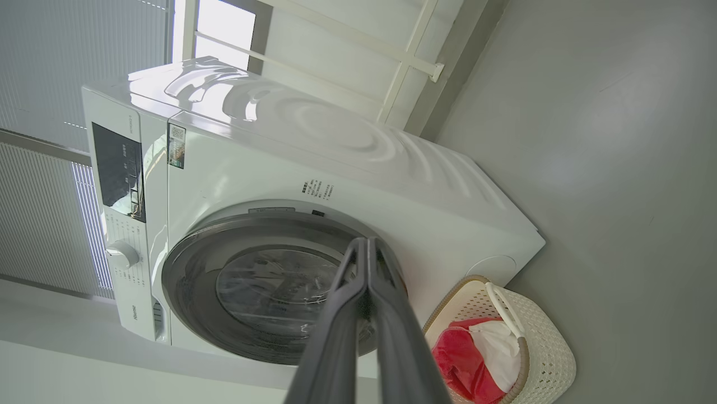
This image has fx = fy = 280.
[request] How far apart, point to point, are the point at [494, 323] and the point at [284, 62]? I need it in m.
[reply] 1.115 metres
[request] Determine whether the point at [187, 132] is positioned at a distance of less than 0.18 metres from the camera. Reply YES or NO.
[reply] NO
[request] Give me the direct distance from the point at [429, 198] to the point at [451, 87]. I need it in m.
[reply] 0.791 metres
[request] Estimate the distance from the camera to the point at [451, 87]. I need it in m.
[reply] 1.065 metres
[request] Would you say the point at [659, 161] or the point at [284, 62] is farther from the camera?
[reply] the point at [284, 62]
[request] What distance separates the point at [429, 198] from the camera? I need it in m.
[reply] 0.454 metres
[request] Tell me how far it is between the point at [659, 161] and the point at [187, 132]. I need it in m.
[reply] 0.675 metres
